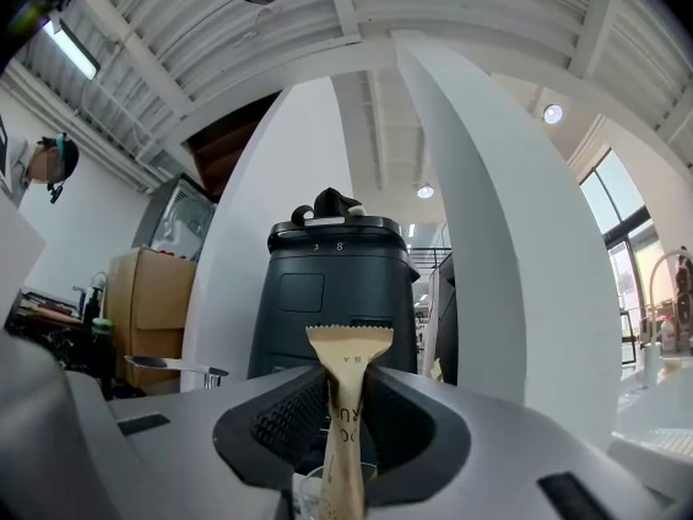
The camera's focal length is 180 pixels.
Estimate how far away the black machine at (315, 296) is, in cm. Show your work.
Real size ≈ 49.4 cm
Edge pixels: (261, 298), (411, 293)
Apparent size = √((411 − 261)² + (298 − 293)²) = 150 px
Distance from the camera = focal length × real size ÷ apparent size = 180 × 49.4 ÷ 150 = 59.3 cm
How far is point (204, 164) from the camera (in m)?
1.70
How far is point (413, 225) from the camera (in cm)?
621.7
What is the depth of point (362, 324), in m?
0.50
